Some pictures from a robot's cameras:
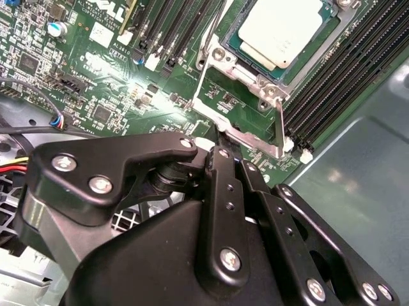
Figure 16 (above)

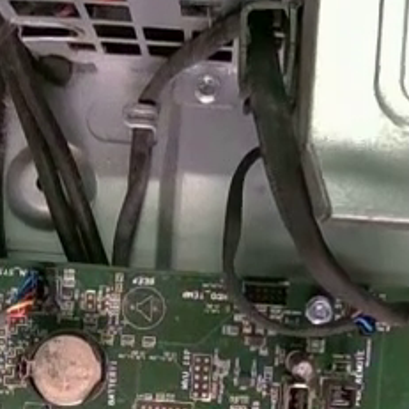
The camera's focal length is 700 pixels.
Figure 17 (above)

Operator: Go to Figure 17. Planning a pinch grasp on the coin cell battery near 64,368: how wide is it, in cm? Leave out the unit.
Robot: 2.2
